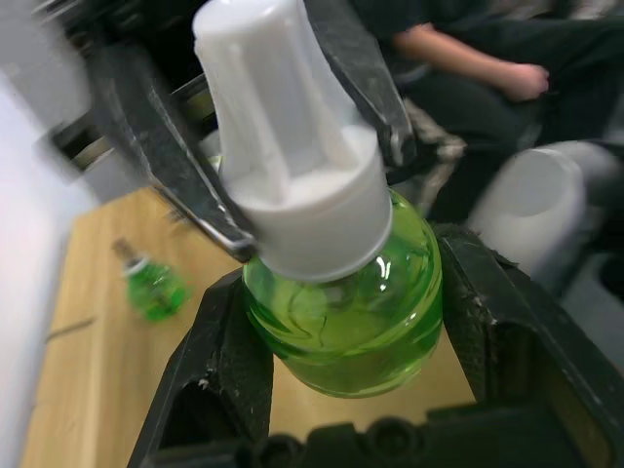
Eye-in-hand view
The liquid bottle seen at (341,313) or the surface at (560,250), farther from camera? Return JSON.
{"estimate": "surface at (560,250)"}

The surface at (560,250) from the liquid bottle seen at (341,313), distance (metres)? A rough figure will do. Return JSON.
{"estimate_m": 0.30}

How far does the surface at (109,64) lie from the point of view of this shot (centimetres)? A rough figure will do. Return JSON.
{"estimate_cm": 8}

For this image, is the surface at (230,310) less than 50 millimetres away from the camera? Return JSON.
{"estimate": false}

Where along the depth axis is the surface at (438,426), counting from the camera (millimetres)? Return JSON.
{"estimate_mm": 55}

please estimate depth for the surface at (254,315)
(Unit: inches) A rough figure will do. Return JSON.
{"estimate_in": 3}

